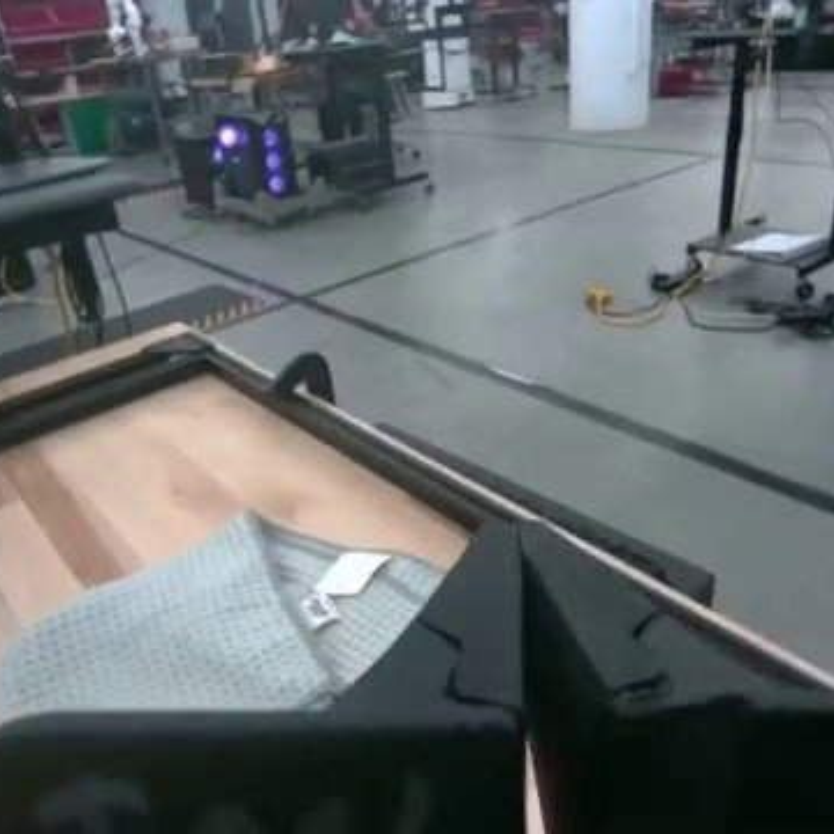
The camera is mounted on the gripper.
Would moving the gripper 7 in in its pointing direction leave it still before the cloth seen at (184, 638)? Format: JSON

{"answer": true}

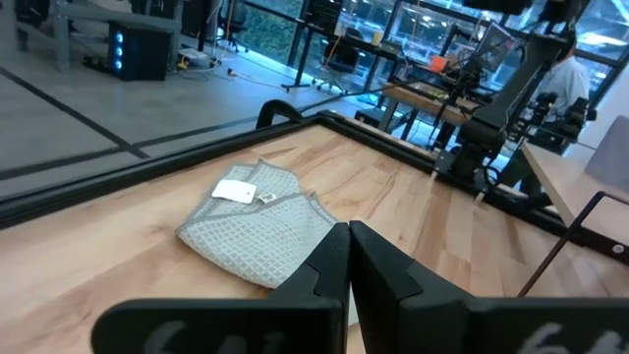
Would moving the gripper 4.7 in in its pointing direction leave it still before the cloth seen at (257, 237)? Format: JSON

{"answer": true}

